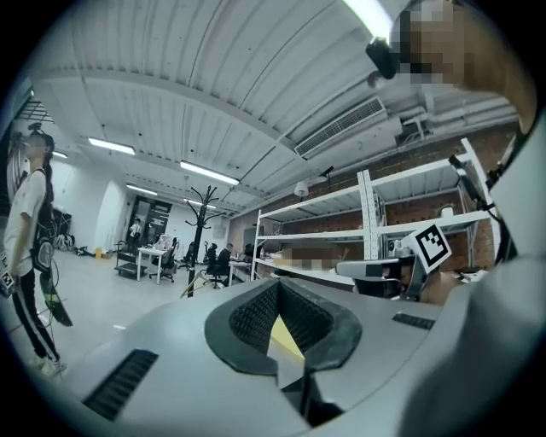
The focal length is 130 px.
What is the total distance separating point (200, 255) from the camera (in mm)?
5447

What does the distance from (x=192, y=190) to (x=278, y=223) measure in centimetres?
352.5

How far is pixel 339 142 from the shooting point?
1.458 meters

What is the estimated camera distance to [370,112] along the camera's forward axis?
0.949 meters

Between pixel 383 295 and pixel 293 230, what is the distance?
2471 mm

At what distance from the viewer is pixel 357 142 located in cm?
134.3

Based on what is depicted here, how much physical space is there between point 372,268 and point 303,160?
2137 millimetres

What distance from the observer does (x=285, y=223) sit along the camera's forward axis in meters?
2.892

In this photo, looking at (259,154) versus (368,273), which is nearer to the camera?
(368,273)

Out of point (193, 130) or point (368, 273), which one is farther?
point (193, 130)

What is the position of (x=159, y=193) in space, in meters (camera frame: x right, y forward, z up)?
(-4.489, 3.970, 0.915)

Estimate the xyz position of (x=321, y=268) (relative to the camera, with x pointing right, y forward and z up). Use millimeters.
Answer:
(537, 1384, -598)

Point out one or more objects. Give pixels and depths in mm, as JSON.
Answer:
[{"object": "rack", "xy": [198, 231], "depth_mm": 1021}]

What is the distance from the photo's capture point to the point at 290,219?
8.729 ft

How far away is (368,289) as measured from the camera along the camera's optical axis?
0.194 metres

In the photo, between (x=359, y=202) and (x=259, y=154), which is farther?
(x=259, y=154)

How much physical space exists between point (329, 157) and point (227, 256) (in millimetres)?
3360

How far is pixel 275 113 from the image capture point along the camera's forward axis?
145.4cm
